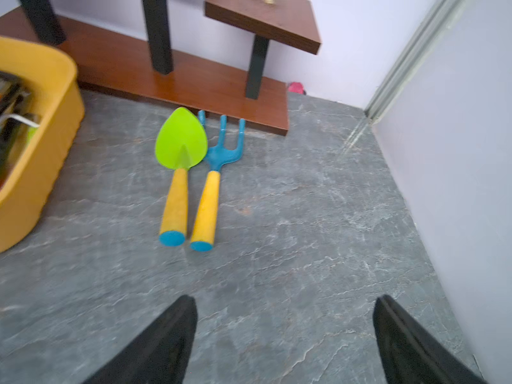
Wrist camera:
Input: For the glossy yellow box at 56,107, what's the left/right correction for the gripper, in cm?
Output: Left 22.4 cm.
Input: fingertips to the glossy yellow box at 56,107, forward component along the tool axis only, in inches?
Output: 6.2 in.
